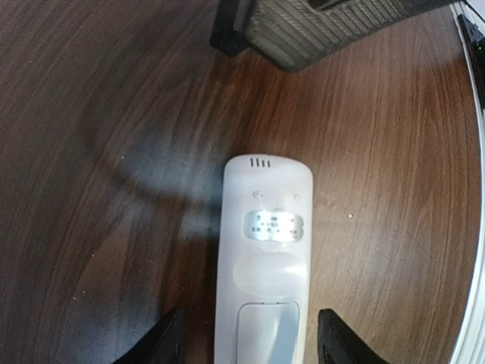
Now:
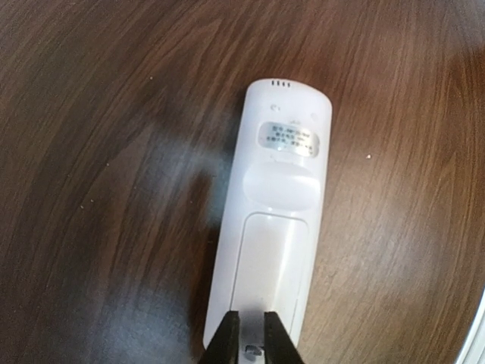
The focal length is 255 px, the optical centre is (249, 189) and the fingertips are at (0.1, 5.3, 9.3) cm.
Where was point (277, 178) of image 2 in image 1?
[265, 268]
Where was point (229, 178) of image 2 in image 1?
[217, 266]
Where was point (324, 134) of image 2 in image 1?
[307, 213]
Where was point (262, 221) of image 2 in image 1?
[254, 311]
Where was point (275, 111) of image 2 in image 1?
[257, 198]
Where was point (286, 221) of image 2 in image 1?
[277, 308]
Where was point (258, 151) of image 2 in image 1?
[244, 243]
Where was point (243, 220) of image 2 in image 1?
[237, 311]
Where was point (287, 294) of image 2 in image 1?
out of view
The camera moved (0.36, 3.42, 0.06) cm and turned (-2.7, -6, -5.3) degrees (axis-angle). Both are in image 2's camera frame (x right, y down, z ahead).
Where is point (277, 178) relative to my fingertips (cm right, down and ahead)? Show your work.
In image 1: (265, 268)
Lens distortion: small
Corrected for the turn = (265, 268) rotated by (2.7, 6, 5.3) degrees = (285, 258)
Disparity in y = 258 − 178 = 80 px
Pixels from centre = 258 − 189 = 69 px
Depth = (focal length × move down − pixels from centre × move ahead) ÷ disparity = (255 × 3.42 − 69 × 0.06) ÷ 80 = (872.1 − 4.14) ÷ 80 = 867.96 ÷ 80 = 10.8 cm
Right of the camera = (x − centre x) × depth ÷ focal length = (277 − 249) × 10.8 ÷ 255 = 1.2 cm
Down from the camera = (y − centre y) × depth ÷ focal length = (178 − 189) × 10.8 ÷ 255 = -0.5 cm
Offset = (right, down, depth) − fingertips = (1.2, -0.5, 10.8) − (0.1, 5.3, 9.3) = (1.1, -5.8, 1.5) cm
Between the fingers? no
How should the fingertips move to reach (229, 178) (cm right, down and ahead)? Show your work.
In image 1: (217, 266)
Lens distortion: small
Corrected for the turn = (217, 266) rotated by (2.7, 6, 5.3) degrees = (238, 250)
Disparity in y = 250 − 178 = 72 px
Pixels from centre = 250 − 189 = 61 px
Depth = (focal length × move down − pixels from centre × move ahead) ÷ disparity = (255 × 3.42 − 61 × 0.06) ÷ 72 = (872.1 − 3.66) ÷ 72 = 868.44 ÷ 72 = 12.1 cm
Right of the camera = (x − centre x) × depth ÷ focal length = (229 − 249) × 12.1 ÷ 255 = -0.9 cm
Down from the camera = (y − centre y) × depth ÷ focal length = (178 − 189) × 12.1 ÷ 255 = -0.5 cm
Offset = (right, down, depth) − fingertips = (-0.9, -0.5, 12.1) − (0.1, 5.3, 9.3) = (-1.0, -5.8, 2.8) cm
Between the fingers? no
